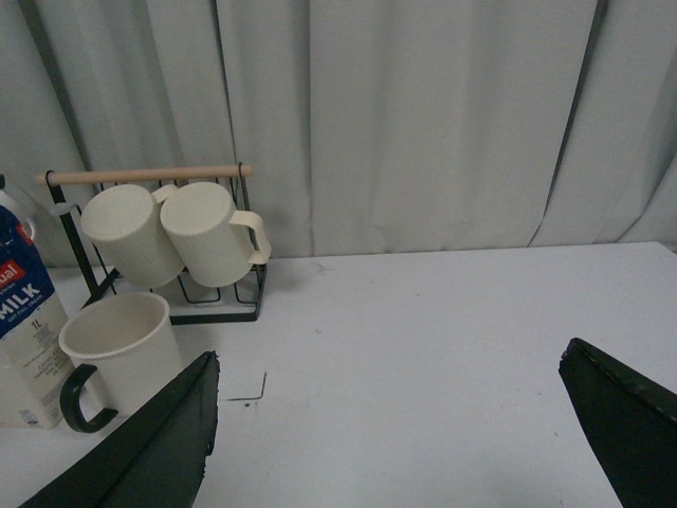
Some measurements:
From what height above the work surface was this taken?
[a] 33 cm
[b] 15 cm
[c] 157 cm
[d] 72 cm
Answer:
[a] 33 cm
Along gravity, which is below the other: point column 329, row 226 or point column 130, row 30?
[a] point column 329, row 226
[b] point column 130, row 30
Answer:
[a] point column 329, row 226
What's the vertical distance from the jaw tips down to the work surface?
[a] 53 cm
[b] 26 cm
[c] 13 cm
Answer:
[b] 26 cm
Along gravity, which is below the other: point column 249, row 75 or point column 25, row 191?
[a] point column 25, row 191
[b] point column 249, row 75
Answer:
[a] point column 25, row 191
